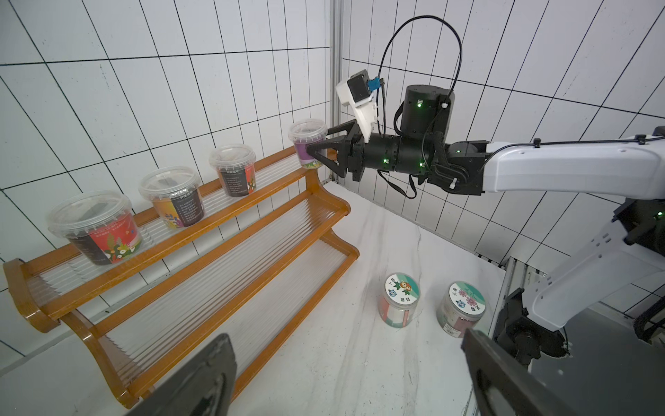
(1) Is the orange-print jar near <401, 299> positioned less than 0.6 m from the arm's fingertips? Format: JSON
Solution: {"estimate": true}
